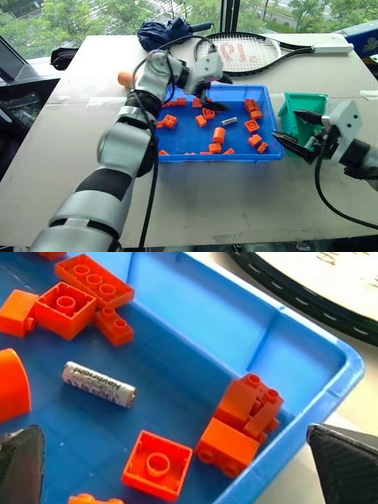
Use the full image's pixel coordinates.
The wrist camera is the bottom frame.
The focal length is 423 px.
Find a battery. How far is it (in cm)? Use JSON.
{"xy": [98, 383], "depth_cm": 25.3}
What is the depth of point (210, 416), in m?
0.259
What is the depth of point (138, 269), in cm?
30.8
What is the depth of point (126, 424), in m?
0.246
